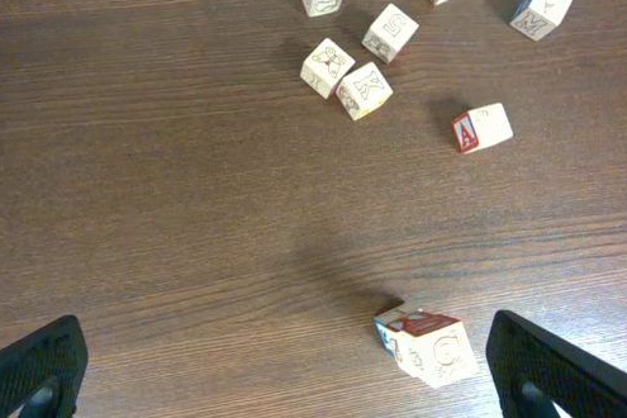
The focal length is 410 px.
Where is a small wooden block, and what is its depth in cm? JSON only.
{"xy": [544, 8], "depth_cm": 35.4}
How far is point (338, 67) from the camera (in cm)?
32.9
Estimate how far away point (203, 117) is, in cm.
34.4
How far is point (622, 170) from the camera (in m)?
0.37
